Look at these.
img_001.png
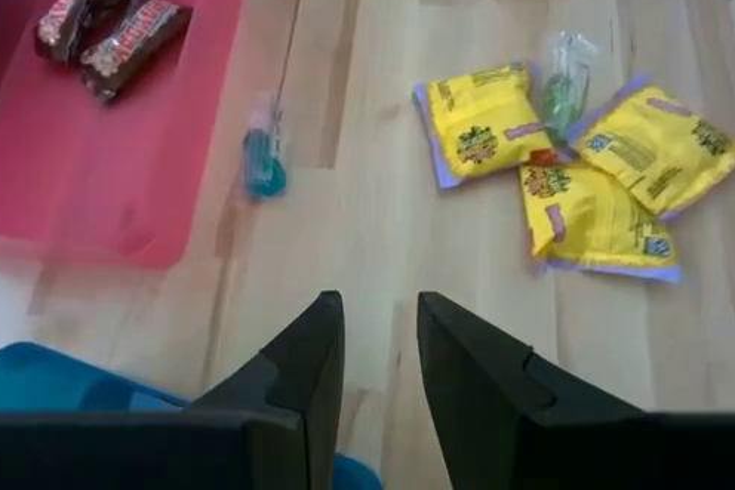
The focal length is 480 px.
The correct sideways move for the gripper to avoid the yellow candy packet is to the left.
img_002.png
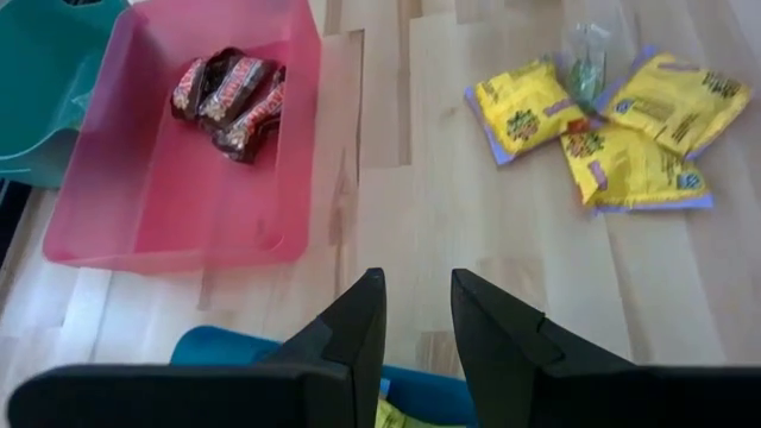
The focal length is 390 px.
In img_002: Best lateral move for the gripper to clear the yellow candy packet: left.
